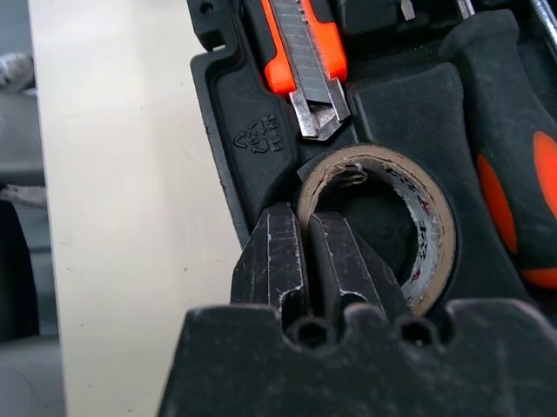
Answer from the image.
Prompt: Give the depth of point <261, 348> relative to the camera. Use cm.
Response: 5.5 cm.

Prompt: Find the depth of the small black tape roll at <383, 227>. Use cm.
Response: 11.2 cm.

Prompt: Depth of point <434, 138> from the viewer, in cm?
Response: 10.9 cm.

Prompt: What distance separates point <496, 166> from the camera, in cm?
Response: 10.5 cm.

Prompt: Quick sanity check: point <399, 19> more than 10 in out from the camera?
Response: No.

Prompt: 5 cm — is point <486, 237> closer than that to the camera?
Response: No.

